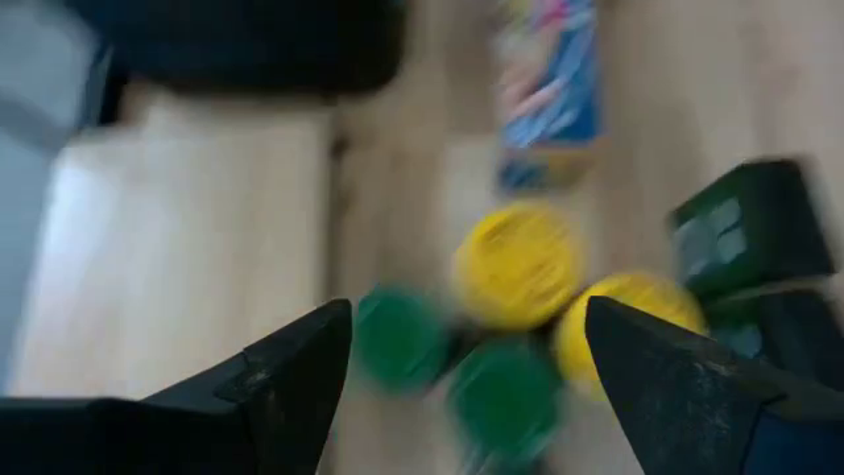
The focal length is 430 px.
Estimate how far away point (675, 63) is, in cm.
30.3
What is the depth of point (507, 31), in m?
0.26
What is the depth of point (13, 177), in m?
0.36
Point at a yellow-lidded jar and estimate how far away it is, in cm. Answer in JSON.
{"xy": [520, 252], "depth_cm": 19.3}
